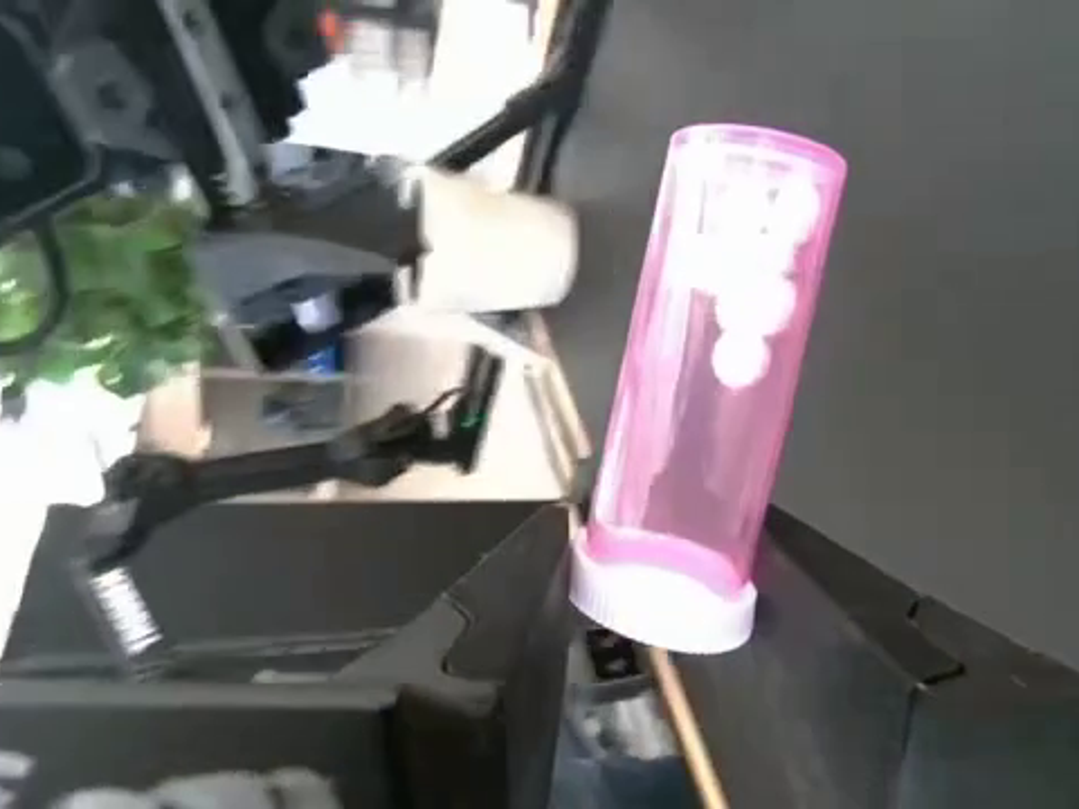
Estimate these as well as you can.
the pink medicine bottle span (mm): 63
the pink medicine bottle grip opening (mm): 22
